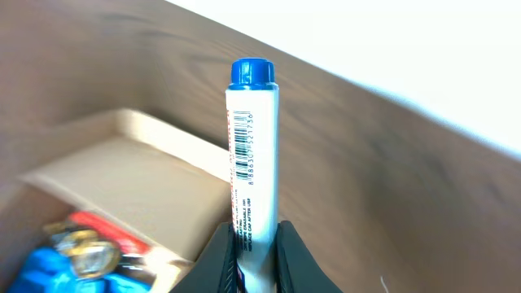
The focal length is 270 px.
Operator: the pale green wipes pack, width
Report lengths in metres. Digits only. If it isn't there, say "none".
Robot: none
